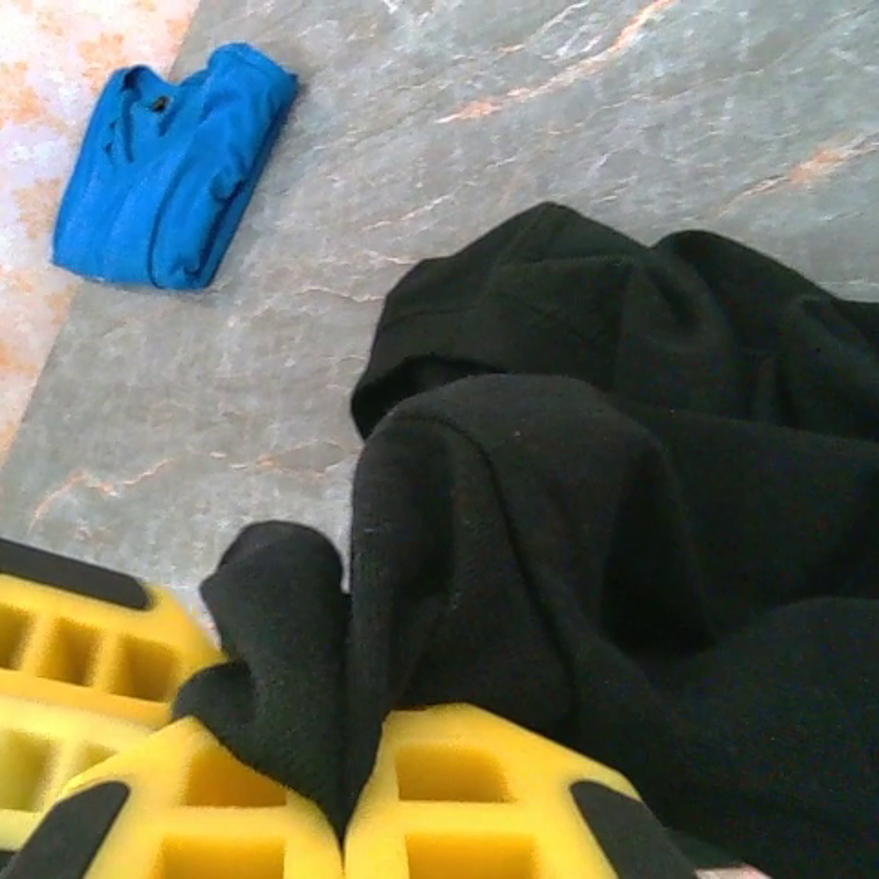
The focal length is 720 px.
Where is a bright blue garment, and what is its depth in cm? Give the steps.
Location: (174, 156)
Opposite edges: (115, 281), (218, 50)
Apparent size = sqrt((218 - 115)**2 + (281 - 50)**2) = 253 px
Actual size ~ 17.7 cm
Distance = focal length * actual size / apparent size = 720 * 17.7 / 253 = 50.4 cm
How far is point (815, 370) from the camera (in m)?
0.172
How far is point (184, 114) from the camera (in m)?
0.511
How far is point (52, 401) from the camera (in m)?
0.588
